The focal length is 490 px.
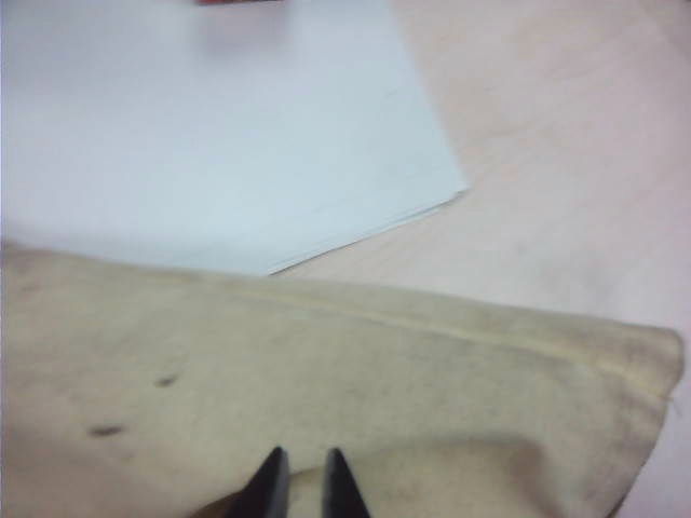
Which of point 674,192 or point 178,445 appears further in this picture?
point 674,192

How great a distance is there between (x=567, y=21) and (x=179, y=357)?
327 mm

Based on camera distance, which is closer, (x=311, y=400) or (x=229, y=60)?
(x=311, y=400)

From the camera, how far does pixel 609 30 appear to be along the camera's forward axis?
13.37 inches

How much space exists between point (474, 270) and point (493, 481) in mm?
122

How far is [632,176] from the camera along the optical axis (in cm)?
32.0

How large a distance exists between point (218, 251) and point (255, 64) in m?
0.117

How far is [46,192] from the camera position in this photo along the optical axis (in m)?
0.263

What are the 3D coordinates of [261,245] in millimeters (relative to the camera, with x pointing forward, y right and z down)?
(275, -52, -8)

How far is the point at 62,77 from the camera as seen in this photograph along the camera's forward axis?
0.277 metres

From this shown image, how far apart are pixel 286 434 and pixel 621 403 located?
14.3 cm

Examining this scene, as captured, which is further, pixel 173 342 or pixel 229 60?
pixel 229 60

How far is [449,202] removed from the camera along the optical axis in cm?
29.7

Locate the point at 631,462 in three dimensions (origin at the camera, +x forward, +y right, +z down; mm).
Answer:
(212, 119, 87)

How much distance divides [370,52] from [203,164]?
12.6cm

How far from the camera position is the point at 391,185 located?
293mm

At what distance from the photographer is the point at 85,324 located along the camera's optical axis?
0.663 ft

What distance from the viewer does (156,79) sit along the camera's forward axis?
285mm

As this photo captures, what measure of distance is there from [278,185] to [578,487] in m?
0.210

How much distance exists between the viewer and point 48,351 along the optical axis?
0.196m

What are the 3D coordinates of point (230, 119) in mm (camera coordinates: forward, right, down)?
(286, -72, -82)
